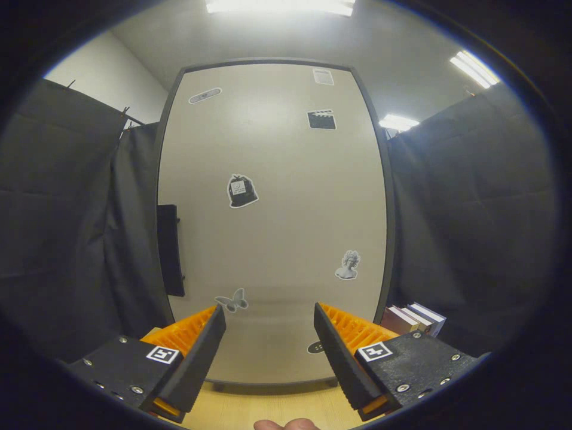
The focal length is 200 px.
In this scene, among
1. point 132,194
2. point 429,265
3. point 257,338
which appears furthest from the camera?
point 132,194

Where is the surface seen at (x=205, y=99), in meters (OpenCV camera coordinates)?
(-0.136, -0.236, 0.265)

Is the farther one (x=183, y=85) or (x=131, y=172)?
(x=131, y=172)

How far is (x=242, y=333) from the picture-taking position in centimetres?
25.3

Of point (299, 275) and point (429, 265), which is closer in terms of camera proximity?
point (299, 275)

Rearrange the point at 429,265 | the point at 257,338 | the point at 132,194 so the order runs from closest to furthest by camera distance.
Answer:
the point at 257,338 → the point at 429,265 → the point at 132,194

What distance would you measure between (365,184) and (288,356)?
357 mm

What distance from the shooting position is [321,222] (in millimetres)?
270

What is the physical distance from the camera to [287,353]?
26.0cm

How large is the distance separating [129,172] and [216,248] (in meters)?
1.255

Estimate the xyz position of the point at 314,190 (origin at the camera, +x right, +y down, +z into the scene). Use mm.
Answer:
(40, -39, 271)

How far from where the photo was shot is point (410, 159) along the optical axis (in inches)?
30.72

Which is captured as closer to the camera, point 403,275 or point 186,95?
point 186,95

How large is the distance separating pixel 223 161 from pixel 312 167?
129 millimetres

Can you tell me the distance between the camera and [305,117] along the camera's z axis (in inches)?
10.82

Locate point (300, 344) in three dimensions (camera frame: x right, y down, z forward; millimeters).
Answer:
(30, 248, 262)

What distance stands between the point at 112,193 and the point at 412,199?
1.741 m

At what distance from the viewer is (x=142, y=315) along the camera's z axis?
0.812 m

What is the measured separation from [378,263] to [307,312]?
14.0cm

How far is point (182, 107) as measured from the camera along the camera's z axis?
262mm

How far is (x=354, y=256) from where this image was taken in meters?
0.272

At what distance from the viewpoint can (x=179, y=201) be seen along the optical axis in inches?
9.99
